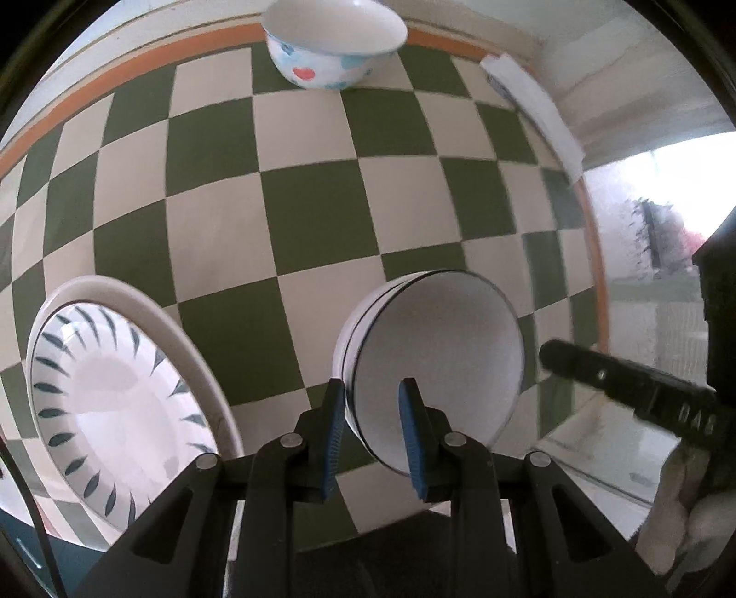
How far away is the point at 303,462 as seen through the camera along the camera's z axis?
0.070 meters

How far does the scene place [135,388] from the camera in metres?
0.133

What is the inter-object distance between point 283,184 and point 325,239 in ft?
0.173

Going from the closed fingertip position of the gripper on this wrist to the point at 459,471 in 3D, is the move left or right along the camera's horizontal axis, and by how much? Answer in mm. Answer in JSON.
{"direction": "right", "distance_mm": 23}

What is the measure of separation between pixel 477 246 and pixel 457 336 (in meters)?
0.124

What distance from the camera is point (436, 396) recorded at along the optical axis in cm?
14.5

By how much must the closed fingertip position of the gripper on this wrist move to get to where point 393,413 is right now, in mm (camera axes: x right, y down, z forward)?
(12, 16, 2)

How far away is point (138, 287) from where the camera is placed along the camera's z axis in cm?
15.5

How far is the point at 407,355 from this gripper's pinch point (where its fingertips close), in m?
0.024

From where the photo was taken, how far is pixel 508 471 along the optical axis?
6.2 centimetres

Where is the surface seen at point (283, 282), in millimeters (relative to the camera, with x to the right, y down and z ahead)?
(-60, -20, 188)

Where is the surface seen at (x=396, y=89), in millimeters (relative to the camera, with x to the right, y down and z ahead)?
(25, -210, 207)

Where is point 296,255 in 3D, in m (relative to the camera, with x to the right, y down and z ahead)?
(-0.052, -0.038, 0.189)

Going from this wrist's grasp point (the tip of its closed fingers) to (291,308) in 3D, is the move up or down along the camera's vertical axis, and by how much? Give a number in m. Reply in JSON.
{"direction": "up", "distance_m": 0.036}

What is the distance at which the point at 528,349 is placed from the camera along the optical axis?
0.257 m

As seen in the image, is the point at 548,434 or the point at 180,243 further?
the point at 548,434

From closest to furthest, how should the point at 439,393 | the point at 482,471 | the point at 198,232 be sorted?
the point at 482,471 → the point at 439,393 → the point at 198,232

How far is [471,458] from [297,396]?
0.500ft

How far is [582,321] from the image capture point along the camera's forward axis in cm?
29.0

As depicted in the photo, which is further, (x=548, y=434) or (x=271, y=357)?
(x=548, y=434)

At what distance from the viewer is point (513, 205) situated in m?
0.247

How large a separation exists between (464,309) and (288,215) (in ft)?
0.439

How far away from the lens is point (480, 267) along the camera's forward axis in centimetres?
23.5

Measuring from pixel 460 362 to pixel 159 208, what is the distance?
230 millimetres

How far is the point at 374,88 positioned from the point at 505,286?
0.225 m

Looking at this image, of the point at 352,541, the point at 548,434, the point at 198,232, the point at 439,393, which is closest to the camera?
the point at 439,393

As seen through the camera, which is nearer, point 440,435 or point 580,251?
point 440,435
